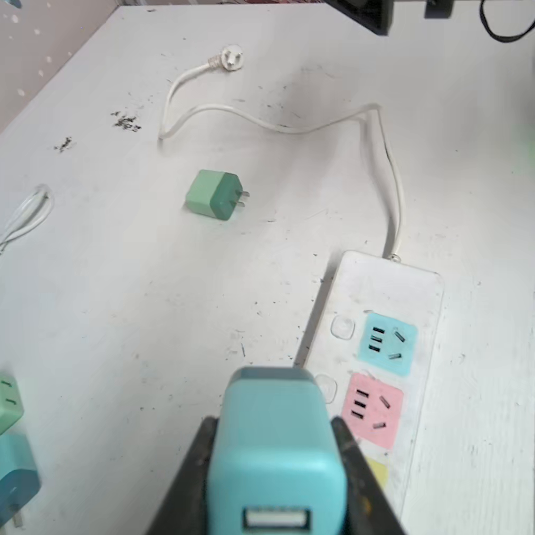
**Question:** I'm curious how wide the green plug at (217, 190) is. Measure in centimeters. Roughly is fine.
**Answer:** Around 5 cm.

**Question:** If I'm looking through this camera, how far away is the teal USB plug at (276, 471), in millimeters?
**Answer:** Around 63 mm.

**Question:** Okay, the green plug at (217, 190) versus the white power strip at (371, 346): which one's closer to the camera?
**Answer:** The white power strip.

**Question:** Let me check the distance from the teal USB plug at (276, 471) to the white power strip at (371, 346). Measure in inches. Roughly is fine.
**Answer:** Around 8 in.

